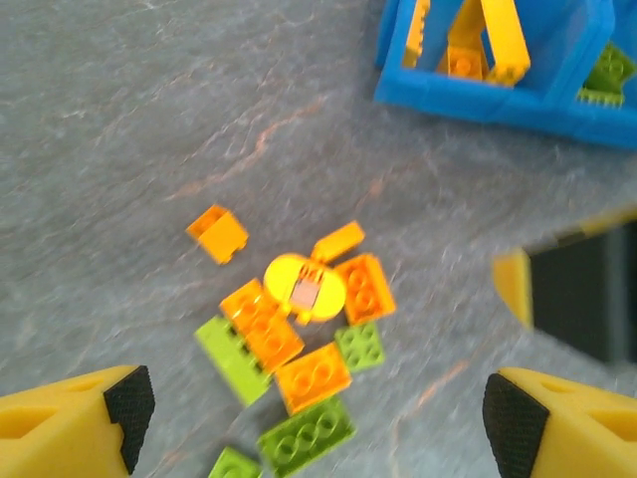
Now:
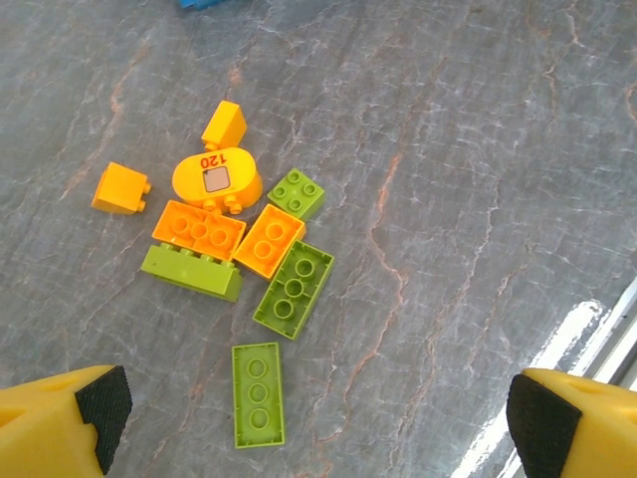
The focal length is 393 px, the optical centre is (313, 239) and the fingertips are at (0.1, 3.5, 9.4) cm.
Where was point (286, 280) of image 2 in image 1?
[303, 425]
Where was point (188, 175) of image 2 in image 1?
[283, 273]
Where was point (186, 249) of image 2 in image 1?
[241, 335]
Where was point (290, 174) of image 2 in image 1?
[366, 328]
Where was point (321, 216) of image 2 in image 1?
[367, 375]
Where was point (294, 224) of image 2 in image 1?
[341, 376]
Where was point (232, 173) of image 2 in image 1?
[320, 297]
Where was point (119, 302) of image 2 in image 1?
[156, 331]
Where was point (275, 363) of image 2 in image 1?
out of view
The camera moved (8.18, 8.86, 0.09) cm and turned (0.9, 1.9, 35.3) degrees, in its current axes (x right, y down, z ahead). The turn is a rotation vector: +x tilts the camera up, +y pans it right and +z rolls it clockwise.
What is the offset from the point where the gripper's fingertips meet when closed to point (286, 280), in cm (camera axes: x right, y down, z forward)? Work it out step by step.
In image 1: (303, 425)
Lens distortion: small
With the camera's turn undone = (303, 425) rotated by (-0.9, -1.9, -35.3) degrees = (402, 407)
Disparity in y = 407 - 280 = 127 px
Pixels from centre = 407 - 239 = 168 px
Depth = (focal length × move down - pixels from centre × move ahead) / disparity = (393 × 8.86 - 168 × 0.09) / 127 = (3481.98 - 15.12) / 127 = 3466.86 / 127 = 27.3 cm
Right of the camera = (x - centre x) × depth / focal length = (286 - 313) × 27.3 / 393 = -1.9 cm
Down from the camera = (y - centre y) × depth / focal length = (280 - 239) × 27.3 / 393 = 2.8 cm
Offset = (right, down, depth) - fingertips = (-1.9, 2.8, 27.3) - (0.1, 3.5, 9.4) = (-2.0, -0.7, 17.9) cm
Between the fingers? no
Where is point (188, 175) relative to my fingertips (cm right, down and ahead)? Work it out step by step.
In image 1: (283, 273)
Lens distortion: small
With the camera's turn undone = (283, 273) rotated by (-0.9, -1.9, -35.3) degrees = (298, 294)
Disparity in y = 294 - 175 = 119 px
Pixels from centre = 294 - 239 = 55 px
Depth = (focal length × move down - pixels from centre × move ahead) / disparity = (393 × 8.86 - 55 × 0.09) / 119 = (3481.98 - 4.95) / 119 = 3477.03 / 119 = 29.2 cm
Right of the camera = (x - centre x) × depth / focal length = (188 - 313) × 29.2 / 393 = -9.3 cm
Down from the camera = (y - centre y) × depth / focal length = (175 - 239) × 29.2 / 393 = -4.8 cm
Offset = (right, down, depth) - fingertips = (-9.3, -4.8, 29.2) - (0.1, 3.5, 9.4) = (-9.4, -8.3, 19.8) cm
Between the fingers? no
